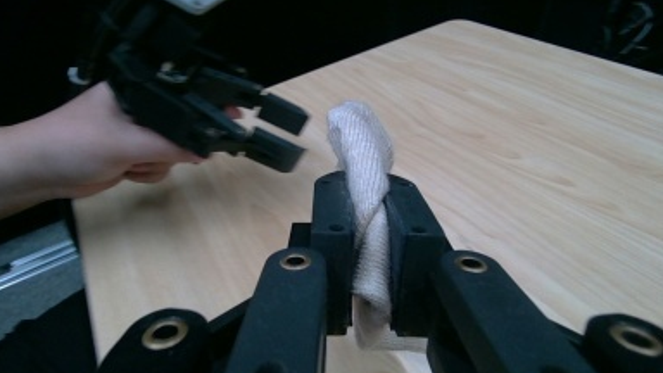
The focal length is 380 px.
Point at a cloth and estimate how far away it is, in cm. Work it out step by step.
Position in the image: (359, 142)
Opposite edges: (351, 103), (391, 348)
Size in the image = sqrt((391 - 351)^2 + (348 - 103)^2) = 248 px
Physical size ≈ 8.5 cm
Depth = focal length * physical size / size in the image = 380 * 8.5 / 248 = 13.0 cm
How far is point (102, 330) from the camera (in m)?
0.254
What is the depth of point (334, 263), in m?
0.081
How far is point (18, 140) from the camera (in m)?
0.242
